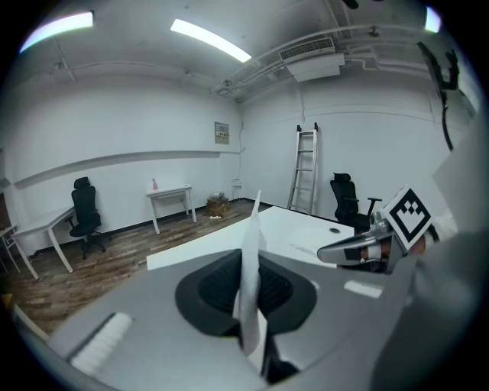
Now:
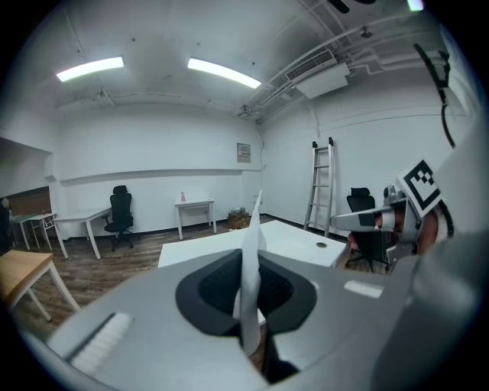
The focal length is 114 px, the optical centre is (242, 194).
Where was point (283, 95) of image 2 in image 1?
[269, 74]
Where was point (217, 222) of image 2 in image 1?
[196, 210]
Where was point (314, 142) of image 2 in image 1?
[298, 126]
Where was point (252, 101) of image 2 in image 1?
[236, 76]
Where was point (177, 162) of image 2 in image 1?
[146, 143]
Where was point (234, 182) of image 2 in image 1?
[211, 166]
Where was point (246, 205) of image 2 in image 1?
[225, 190]
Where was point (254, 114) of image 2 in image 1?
[235, 91]
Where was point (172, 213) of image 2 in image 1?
[144, 204]
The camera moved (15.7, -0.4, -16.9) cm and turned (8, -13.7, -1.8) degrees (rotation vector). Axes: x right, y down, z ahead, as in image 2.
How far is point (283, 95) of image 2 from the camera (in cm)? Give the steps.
Match in image 1: (269, 74)
Lens distortion: too large to triangulate
Depth by eye ≈ 194.8 cm
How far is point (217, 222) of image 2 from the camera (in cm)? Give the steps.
Match in image 1: (196, 210)
Lens distortion: small
Without the rotation = (196, 210) rotated by (-8, 13.7, 1.8) degrees = (224, 224)
Disparity in x = 224 - 217 = 7 px, too small to triangulate
Depth by eye ≈ 281.2 cm
